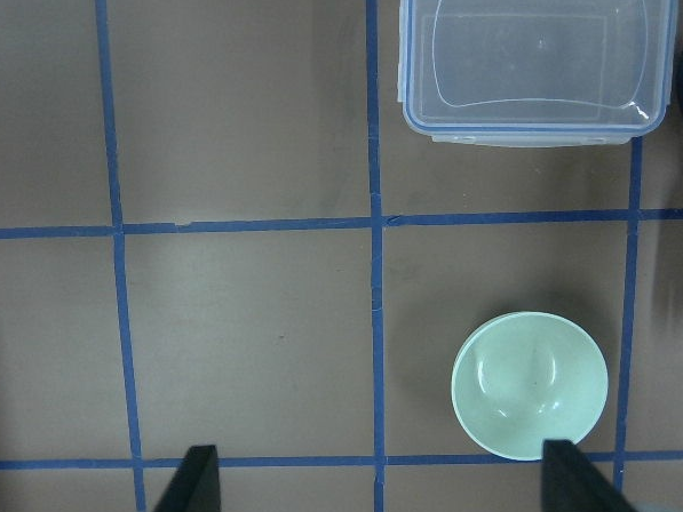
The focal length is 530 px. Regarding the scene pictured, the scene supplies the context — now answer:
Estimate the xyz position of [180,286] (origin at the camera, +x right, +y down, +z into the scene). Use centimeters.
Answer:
(-15.5, 2.9, 51.0)

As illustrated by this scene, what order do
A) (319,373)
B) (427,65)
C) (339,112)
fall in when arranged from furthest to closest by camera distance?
(319,373) → (339,112) → (427,65)

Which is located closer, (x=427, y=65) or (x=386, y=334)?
(x=427, y=65)

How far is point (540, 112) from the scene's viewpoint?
41.2 cm

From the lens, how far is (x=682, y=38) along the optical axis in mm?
467

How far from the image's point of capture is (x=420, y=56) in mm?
404

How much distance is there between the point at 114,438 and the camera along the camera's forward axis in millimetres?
533

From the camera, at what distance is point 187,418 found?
52.8 centimetres

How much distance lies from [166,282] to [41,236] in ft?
0.417

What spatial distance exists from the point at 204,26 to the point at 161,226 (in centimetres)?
18.6

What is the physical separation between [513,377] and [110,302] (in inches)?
15.58

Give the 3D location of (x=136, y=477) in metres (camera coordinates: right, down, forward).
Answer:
(-0.209, 0.226, 0.538)

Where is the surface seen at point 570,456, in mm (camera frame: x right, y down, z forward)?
(57, 50, 132)

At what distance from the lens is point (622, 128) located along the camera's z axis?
1.350 feet

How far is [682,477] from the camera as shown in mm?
524

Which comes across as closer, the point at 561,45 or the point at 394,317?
the point at 561,45

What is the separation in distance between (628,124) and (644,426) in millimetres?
300

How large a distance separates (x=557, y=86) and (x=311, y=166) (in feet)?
0.707

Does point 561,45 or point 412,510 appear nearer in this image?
point 561,45

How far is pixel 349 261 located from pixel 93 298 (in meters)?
0.251

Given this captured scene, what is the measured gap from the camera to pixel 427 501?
0.534 m

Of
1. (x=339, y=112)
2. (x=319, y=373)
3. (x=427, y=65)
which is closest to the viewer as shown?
(x=427, y=65)

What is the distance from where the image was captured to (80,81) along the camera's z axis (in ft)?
1.602
